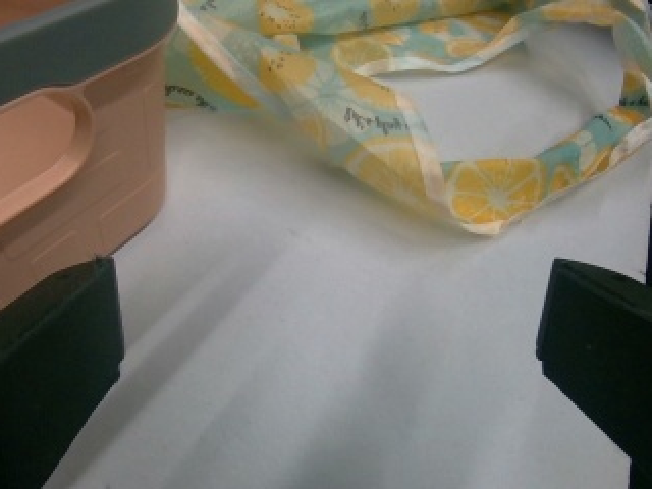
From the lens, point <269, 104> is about 8.0 in away.
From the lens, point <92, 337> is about 2.8 in away.
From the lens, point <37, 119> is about 7.7 in away.
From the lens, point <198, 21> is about 7.6 in away.
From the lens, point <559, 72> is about 12.3 in away.
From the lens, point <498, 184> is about 8.2 in away.
